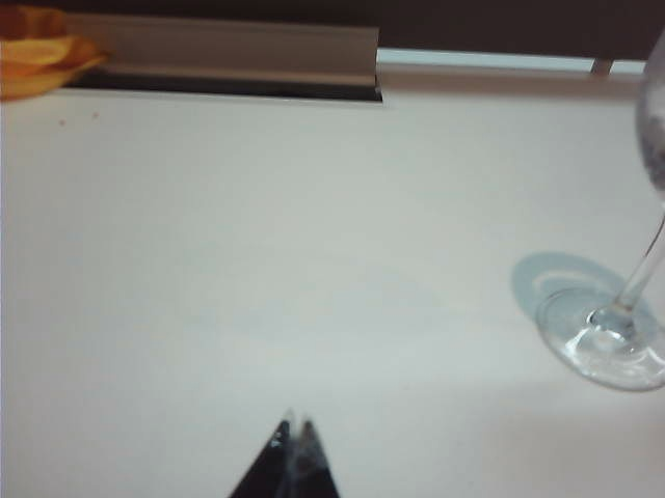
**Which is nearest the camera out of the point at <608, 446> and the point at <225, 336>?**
the point at <608, 446>

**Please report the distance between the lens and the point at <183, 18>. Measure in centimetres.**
55.7 cm

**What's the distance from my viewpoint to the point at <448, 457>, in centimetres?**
20.9 cm

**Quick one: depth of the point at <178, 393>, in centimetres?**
22.7 cm

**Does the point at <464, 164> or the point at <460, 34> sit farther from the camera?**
the point at <460, 34>

